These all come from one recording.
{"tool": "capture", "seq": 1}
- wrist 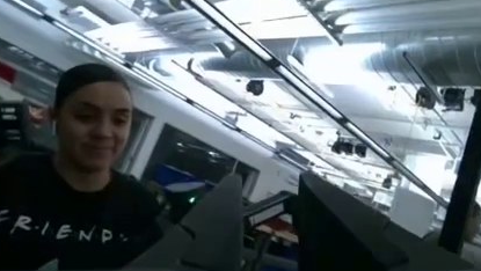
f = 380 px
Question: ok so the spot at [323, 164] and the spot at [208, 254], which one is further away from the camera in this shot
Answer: the spot at [323, 164]

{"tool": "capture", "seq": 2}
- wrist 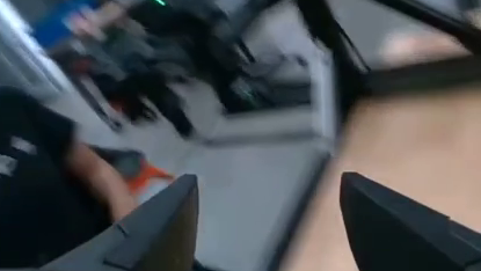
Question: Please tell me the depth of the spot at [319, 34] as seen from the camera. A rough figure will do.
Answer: 54 centimeters

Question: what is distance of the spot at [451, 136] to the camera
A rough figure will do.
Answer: 43 centimeters

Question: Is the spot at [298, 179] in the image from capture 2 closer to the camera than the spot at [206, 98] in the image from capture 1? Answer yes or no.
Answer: yes

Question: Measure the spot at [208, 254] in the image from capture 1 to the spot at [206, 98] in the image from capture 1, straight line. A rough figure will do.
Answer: 521 centimeters

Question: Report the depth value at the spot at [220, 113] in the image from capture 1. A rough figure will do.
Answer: 525 centimeters

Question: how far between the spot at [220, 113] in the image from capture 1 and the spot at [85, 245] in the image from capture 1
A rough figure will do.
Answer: 460 centimeters

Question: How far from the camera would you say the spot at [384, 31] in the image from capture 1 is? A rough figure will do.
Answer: 299 centimeters

